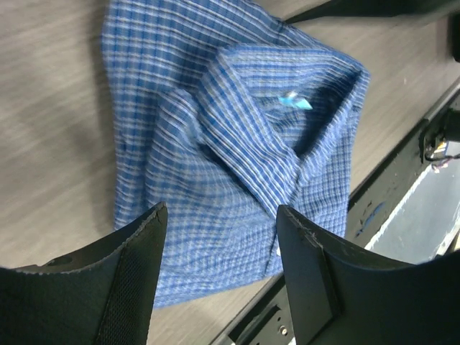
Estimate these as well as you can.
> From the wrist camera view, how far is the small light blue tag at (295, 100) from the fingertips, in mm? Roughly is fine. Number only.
118
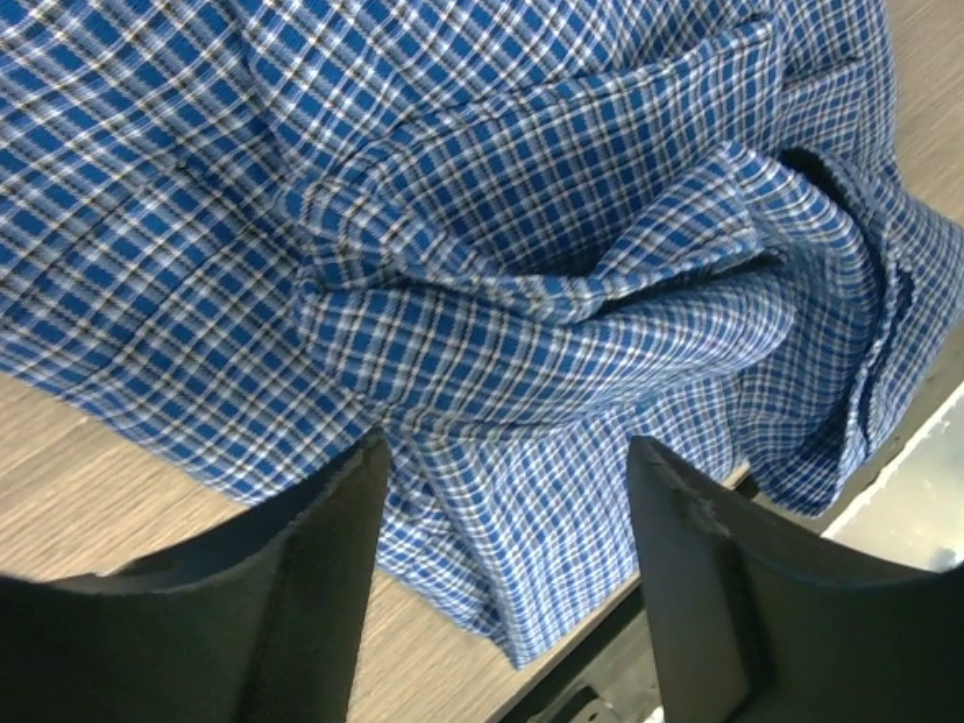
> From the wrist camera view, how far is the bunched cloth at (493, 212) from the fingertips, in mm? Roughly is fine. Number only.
54
